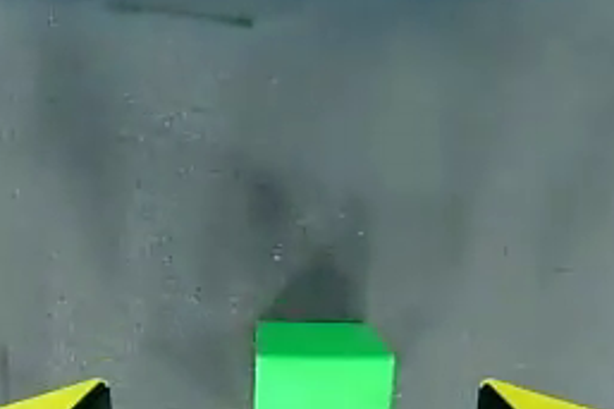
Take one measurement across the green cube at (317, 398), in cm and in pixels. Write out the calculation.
Physical size ≈ 2.8 cm
Opposite edges: (254, 398), (393, 398)
Apparent size = 393 - 254 = 139 px
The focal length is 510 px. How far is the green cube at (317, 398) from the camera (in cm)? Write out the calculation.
Depth = focal length × physical size / apparent size = 510 × 2.8 / 139 = 10.3 cm
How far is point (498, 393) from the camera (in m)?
0.096
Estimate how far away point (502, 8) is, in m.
0.125
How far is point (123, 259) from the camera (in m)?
0.121
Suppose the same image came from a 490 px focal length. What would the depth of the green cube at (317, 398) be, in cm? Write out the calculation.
Depth = focal length × physical size / apparent size = 490 × 2.8 / 139 = 9.9 cm
